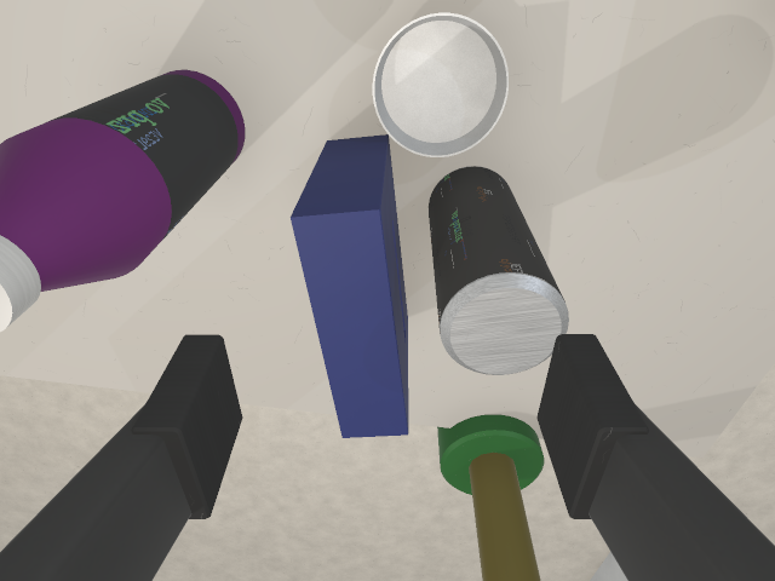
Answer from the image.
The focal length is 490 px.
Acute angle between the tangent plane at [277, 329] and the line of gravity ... 90°
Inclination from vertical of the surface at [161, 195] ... 0°
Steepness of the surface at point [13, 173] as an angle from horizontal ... 65°
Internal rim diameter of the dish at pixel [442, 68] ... 6.9 cm
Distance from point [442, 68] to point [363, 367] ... 16.6 cm
